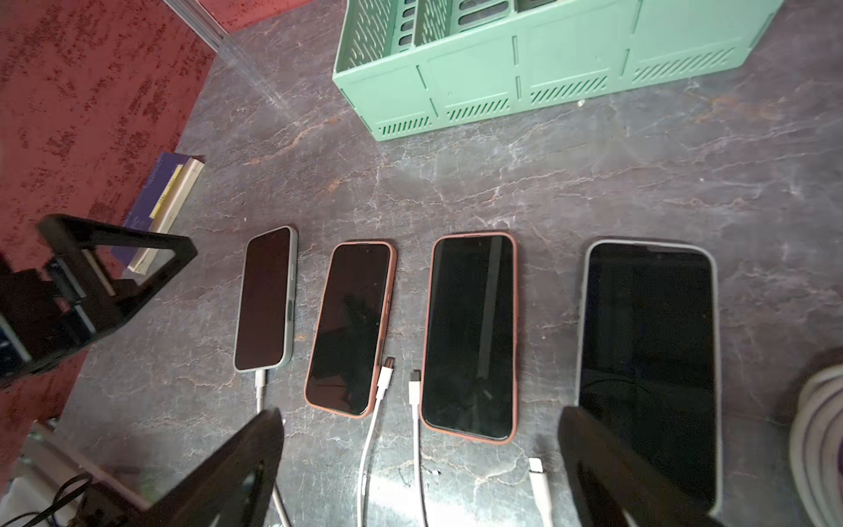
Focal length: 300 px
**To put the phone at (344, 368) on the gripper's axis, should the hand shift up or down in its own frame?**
down

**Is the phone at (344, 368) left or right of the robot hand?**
left

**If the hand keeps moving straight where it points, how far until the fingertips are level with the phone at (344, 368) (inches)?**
5.4 in

